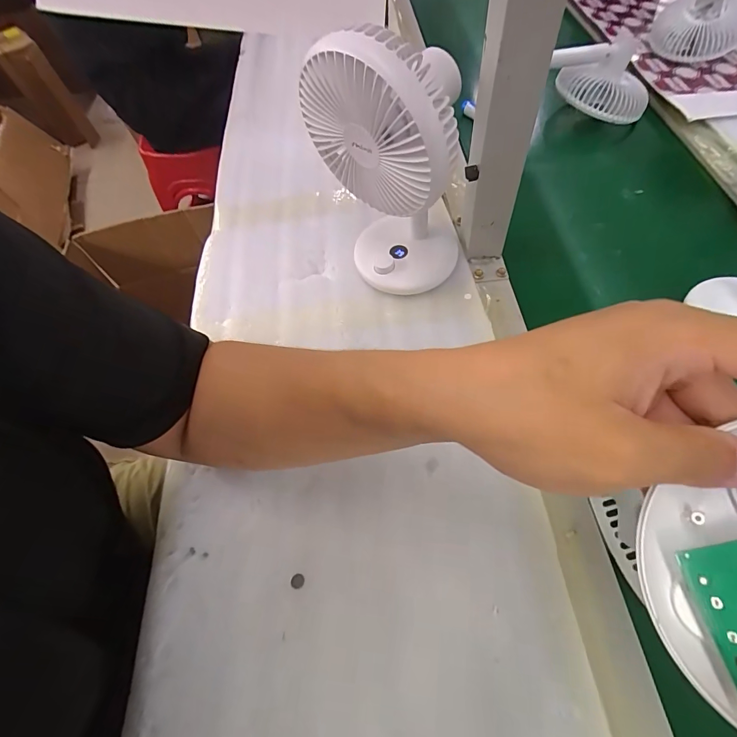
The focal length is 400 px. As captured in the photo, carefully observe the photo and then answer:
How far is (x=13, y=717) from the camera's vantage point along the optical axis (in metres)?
0.23

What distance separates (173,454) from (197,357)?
82 mm

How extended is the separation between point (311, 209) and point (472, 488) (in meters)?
0.37

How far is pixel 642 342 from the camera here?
12.6cm

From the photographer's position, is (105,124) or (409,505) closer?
(409,505)

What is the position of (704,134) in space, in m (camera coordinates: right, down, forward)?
(0.447, -0.311, 0.489)

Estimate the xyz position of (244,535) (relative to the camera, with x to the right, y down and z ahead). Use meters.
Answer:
(-0.095, 0.129, 0.327)

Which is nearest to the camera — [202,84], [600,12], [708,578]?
[708,578]

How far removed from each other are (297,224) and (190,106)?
1.986ft

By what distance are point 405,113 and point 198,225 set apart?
85.4 centimetres

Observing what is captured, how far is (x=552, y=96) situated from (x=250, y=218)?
513 mm

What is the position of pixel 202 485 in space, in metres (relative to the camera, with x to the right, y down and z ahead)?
(-0.137, 0.096, 0.352)

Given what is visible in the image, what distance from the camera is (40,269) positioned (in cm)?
22.8

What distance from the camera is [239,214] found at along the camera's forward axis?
50.4cm

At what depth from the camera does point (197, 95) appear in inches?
32.38

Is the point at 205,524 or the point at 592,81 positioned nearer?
the point at 205,524

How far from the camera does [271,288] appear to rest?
451mm

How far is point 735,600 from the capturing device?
0.414 ft

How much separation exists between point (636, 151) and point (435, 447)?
1.887ft

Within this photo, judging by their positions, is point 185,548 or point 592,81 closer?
point 185,548

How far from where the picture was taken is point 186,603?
30.8cm

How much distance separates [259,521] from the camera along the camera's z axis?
0.33 m

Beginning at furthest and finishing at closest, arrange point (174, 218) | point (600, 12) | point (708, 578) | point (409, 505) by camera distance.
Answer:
point (174, 218)
point (600, 12)
point (409, 505)
point (708, 578)
